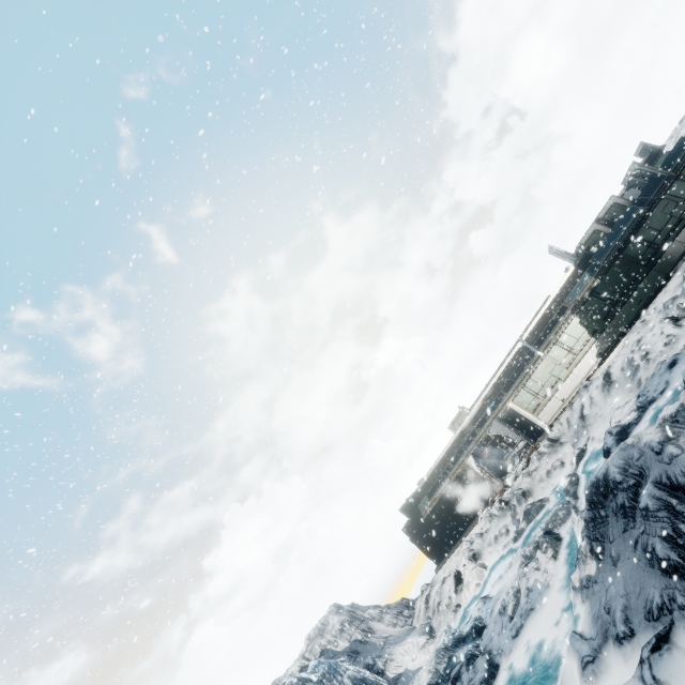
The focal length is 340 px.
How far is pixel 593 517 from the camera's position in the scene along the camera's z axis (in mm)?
9422

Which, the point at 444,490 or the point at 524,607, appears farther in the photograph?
the point at 444,490

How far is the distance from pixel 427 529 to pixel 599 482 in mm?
21006

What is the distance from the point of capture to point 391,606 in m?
25.6

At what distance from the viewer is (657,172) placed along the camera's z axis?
19.7m

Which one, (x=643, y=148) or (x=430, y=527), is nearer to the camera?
(x=430, y=527)

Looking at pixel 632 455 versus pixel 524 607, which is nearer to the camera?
pixel 632 455

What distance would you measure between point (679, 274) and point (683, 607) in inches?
752

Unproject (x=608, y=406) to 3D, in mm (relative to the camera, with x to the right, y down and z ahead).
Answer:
(13202, 3161, 17000)

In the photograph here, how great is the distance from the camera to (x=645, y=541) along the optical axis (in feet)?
24.3

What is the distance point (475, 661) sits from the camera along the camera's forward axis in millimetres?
11867

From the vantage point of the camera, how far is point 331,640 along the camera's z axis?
79.4 ft

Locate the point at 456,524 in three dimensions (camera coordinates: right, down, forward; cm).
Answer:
(869, 1391, 2611)

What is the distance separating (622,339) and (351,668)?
2535 cm

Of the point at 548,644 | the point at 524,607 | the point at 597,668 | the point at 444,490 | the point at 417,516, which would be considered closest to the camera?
the point at 597,668

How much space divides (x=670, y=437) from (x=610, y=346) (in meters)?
15.8

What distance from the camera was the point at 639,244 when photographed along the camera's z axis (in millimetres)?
19859

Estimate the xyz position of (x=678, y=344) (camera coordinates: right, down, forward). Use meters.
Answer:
(14.26, 0.07, 14.55)

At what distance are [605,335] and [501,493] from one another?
12007 mm

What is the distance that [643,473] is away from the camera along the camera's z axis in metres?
8.10

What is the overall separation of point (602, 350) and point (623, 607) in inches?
690

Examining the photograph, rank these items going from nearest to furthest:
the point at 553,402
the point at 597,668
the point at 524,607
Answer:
the point at 597,668 < the point at 524,607 < the point at 553,402

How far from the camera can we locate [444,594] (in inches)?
821
